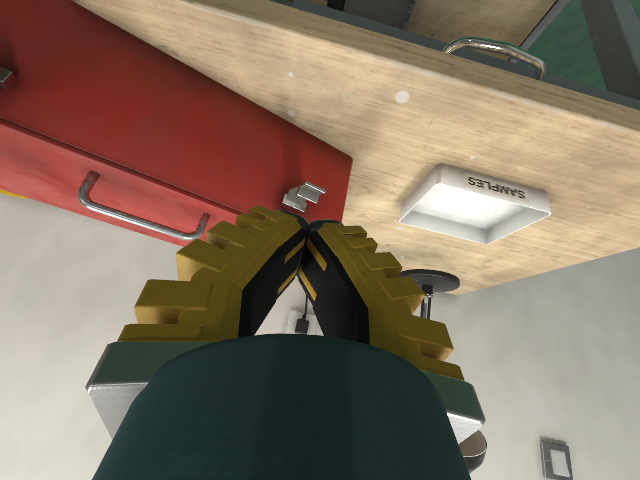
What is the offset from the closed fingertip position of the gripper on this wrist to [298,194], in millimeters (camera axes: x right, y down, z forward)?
(-13, -51, 138)

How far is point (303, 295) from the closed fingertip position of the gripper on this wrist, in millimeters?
717

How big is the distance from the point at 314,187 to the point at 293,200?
0.177 ft

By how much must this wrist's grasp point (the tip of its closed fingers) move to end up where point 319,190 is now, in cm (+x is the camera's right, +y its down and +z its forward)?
(0.7, -5.4, 13.2)

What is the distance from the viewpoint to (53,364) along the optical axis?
66.5 centimetres

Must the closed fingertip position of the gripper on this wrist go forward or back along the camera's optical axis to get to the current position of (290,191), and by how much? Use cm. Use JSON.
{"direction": "forward", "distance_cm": 17.5}

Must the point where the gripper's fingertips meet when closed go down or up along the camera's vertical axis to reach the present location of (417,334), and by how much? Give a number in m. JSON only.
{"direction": "down", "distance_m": 0.019}

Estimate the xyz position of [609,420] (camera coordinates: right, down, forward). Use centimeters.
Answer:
(88.5, 55.1, 81.5)

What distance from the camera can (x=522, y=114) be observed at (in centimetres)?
26.7

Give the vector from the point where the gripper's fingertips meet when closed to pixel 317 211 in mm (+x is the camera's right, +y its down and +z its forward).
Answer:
(5, -41, 200)

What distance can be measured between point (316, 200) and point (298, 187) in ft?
0.07

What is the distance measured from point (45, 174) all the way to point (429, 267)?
719 mm

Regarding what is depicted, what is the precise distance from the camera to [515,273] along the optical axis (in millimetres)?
623

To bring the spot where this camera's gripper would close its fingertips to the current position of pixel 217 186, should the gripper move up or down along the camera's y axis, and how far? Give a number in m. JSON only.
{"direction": "up", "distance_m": 0.061}

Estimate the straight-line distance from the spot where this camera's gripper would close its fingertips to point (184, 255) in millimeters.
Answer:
52

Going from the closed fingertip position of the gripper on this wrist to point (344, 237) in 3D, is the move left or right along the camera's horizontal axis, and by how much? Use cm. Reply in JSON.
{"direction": "right", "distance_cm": 1.8}

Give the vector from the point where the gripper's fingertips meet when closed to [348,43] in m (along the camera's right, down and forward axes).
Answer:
(0.034, -0.188, 0.127)

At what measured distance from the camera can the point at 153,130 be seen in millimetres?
254

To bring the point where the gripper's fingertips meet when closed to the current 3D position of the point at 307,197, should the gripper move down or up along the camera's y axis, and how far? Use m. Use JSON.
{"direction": "up", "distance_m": 0.049}

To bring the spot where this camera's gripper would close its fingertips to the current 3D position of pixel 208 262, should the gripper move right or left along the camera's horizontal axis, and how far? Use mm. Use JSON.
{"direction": "left", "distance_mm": 24}
